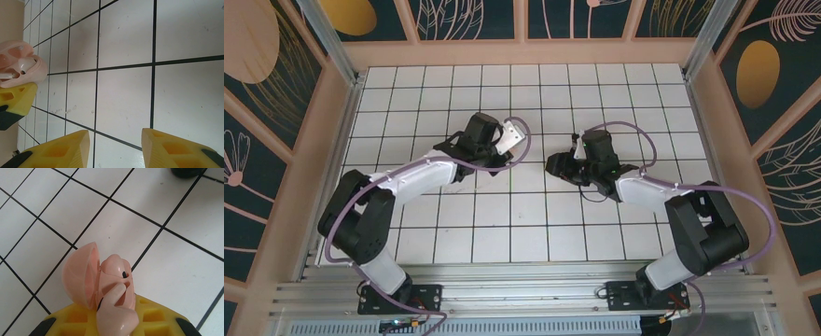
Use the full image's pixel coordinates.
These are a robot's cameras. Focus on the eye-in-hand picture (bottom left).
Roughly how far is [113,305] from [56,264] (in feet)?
0.590

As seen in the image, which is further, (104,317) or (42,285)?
(42,285)

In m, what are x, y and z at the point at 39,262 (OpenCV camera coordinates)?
(-0.121, 0.017, 0.232)

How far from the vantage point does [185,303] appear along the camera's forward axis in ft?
0.545

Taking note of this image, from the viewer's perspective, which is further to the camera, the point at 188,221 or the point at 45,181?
the point at 45,181

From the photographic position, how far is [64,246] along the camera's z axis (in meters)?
0.229

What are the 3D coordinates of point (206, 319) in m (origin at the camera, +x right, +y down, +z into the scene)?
(0.109, 0.076, 0.157)

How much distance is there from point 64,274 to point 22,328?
0.205 m

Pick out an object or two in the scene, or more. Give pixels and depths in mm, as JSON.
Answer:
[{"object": "pale pink charging case", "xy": [117, 278], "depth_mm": 82}, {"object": "pale pink earbud", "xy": [117, 313], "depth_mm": 62}]

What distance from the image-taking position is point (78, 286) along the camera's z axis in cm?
6.6

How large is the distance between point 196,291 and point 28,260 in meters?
0.260

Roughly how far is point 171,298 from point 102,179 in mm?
223

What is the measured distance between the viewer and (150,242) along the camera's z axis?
196mm

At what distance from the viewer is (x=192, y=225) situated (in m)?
0.188

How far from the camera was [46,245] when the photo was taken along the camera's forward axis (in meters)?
0.238

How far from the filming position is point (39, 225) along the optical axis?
253 mm

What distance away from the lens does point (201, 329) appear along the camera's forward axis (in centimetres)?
15.6

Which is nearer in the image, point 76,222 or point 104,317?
point 104,317
